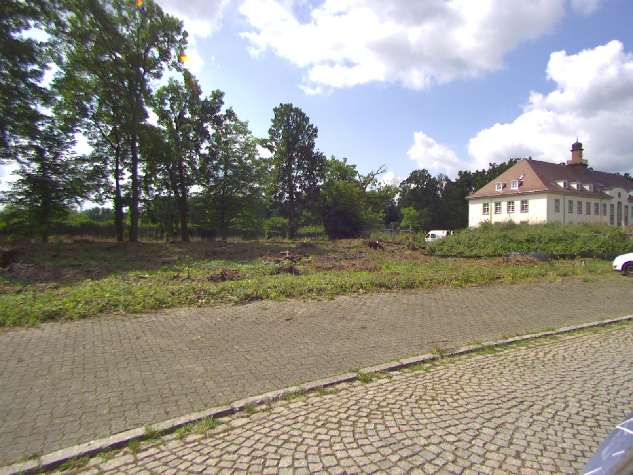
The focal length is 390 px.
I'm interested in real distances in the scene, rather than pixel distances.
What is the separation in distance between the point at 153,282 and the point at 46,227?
28831 millimetres

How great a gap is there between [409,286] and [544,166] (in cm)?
7794

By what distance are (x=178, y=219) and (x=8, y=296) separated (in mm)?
41181

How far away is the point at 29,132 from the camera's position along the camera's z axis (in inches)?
1260

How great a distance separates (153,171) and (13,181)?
13.8 metres

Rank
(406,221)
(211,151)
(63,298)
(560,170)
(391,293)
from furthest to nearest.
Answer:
1. (560,170)
2. (211,151)
3. (406,221)
4. (391,293)
5. (63,298)

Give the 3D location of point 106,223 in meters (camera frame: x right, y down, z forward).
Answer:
(-24.09, -1.58, 44.77)

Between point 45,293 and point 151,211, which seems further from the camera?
point 151,211

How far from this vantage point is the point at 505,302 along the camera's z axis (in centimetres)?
920

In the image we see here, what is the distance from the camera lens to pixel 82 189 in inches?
1469

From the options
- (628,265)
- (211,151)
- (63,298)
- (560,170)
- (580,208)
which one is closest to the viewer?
(63,298)

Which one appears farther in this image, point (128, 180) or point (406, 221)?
point (406, 221)

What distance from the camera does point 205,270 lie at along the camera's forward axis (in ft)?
46.1

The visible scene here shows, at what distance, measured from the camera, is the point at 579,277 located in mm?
14737

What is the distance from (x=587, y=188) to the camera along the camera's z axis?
74.6m

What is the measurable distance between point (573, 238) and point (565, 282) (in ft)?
57.5

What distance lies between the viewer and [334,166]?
258 feet

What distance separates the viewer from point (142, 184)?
145 ft

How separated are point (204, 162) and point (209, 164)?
162 inches

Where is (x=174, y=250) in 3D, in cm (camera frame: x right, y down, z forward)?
(-1068, 94, 2940)

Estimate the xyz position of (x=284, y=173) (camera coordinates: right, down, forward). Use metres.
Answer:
(-4.97, -9.58, 60.86)

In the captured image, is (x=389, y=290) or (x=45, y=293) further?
(x=389, y=290)

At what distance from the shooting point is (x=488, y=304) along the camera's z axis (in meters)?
8.93
